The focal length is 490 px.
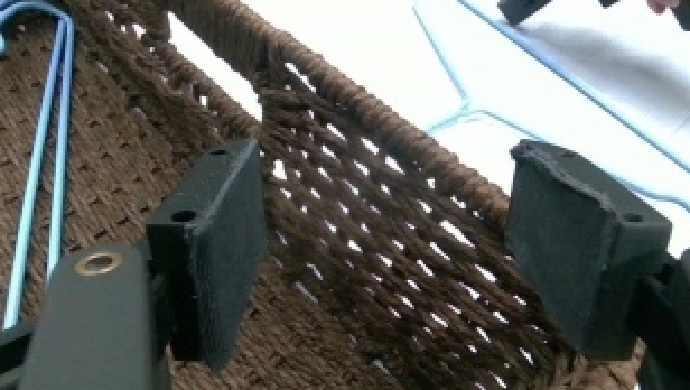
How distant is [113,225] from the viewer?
241mm

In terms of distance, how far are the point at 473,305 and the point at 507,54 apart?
30.1cm

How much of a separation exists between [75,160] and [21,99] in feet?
0.201

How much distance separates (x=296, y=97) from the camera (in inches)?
7.09

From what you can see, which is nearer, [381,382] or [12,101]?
[381,382]

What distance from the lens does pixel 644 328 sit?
7.8cm

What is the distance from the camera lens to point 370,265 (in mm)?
186

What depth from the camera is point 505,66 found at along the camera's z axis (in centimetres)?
38.7

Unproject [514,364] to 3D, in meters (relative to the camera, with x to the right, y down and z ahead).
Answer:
(0.053, 0.053, 0.149)

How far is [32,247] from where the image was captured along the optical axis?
0.228m

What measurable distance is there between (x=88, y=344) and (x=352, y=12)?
0.385 m

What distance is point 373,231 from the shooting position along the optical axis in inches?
6.97

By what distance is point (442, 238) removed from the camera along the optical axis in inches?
6.03

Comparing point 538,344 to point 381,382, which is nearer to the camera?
point 538,344

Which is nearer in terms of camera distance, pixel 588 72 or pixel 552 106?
pixel 552 106

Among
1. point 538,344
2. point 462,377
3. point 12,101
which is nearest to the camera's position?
point 538,344

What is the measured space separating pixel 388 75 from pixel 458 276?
23.4 centimetres

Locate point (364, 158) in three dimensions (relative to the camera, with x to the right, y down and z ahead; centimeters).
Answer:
(0.7, -1.2, 16.7)

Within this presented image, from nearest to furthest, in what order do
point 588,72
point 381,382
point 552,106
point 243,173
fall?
1. point 243,173
2. point 381,382
3. point 552,106
4. point 588,72

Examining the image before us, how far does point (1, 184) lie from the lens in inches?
9.76

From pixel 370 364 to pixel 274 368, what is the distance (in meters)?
0.043

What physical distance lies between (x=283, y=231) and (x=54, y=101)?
168 millimetres

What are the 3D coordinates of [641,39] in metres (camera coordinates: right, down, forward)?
(0.272, -0.142, 0.445)
